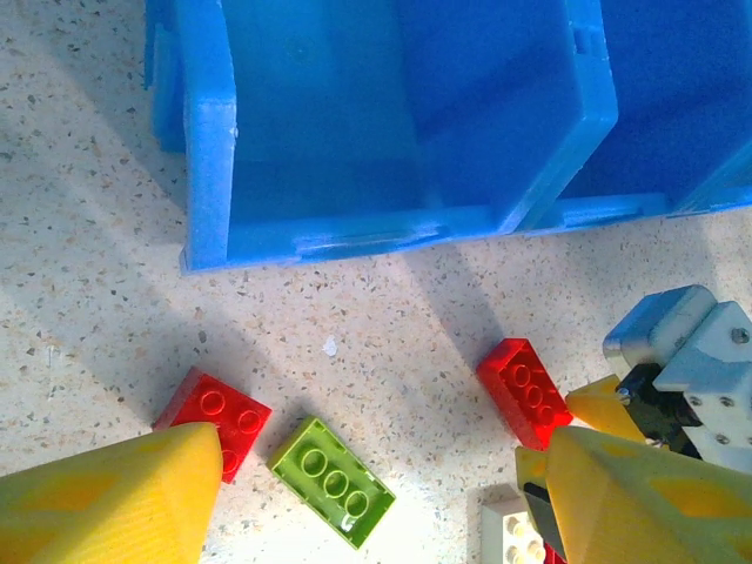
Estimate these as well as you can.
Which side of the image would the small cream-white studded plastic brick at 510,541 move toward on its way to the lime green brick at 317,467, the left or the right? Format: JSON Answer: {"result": "left"}
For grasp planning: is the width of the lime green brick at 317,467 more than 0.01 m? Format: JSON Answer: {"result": true}
